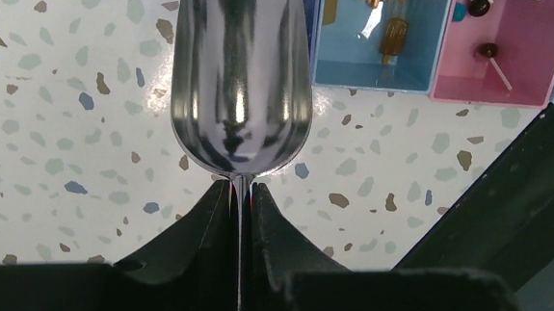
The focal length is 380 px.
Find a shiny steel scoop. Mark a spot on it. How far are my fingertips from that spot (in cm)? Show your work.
Where the fingertips would meet: at (240, 186), depth ≈ 14.8 cm
Shiny steel scoop: at (241, 111), depth ≈ 14.2 cm
Ahead = object depth − fingertip depth = 14.2 − 14.8 = -0.6 cm
Right of the fingertips ≈ 0.1 cm
Down from the fingertips ≈ -2.9 cm
Total distance = √(ahead² + right² + down²) = √((-0.6)² + 0.1² + (-2.9)²) = 3.0 cm
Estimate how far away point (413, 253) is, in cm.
35.9
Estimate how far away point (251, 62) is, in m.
0.146
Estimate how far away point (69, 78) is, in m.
0.315
